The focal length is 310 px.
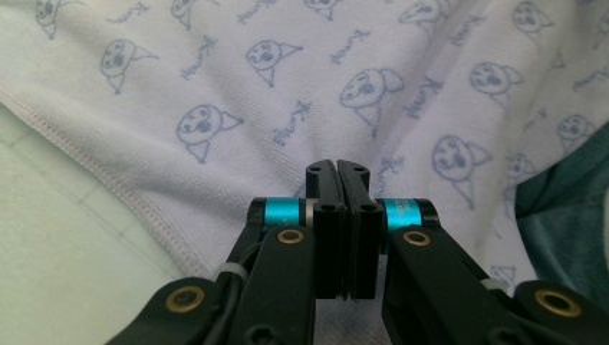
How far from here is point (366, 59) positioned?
15.7 cm

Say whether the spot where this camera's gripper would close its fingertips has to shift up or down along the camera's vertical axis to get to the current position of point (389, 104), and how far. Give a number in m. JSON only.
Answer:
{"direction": "up", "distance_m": 0.039}

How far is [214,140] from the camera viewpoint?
0.402 feet

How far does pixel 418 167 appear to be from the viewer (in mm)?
134

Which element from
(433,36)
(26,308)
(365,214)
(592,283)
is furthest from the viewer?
(592,283)

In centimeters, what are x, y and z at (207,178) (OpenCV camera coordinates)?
(-3.3, 0.2, 10.6)

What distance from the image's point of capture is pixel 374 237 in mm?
79

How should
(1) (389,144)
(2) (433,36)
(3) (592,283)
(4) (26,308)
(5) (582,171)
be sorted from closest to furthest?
(4) (26,308) → (1) (389,144) → (2) (433,36) → (3) (592,283) → (5) (582,171)

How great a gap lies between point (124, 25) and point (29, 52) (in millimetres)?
43

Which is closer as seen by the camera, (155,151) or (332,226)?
(332,226)

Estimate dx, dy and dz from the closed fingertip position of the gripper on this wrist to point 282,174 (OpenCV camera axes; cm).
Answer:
(-1.8, -0.7, 0.4)

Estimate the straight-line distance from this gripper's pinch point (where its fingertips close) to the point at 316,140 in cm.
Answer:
2.5

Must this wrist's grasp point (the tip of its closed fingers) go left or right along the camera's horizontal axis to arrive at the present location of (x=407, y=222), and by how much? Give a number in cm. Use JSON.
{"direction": "right", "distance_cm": 1.8}

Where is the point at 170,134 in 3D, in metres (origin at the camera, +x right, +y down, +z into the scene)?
(-0.053, -0.015, 0.122)

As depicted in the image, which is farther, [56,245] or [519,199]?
[519,199]

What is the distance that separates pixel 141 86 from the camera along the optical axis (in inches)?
5.28

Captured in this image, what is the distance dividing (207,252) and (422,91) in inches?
5.20

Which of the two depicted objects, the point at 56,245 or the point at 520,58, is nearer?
the point at 56,245

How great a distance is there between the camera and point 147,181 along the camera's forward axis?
0.104m

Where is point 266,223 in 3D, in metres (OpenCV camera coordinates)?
(-0.010, 0.014, 0.084)

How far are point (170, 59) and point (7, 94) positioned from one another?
6.7 centimetres

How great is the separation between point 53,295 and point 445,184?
15.2cm

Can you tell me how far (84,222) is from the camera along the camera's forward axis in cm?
11.7

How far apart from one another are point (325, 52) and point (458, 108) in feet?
0.240

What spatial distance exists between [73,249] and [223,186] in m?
0.061

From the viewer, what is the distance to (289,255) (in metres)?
0.066

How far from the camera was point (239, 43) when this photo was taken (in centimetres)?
15.8
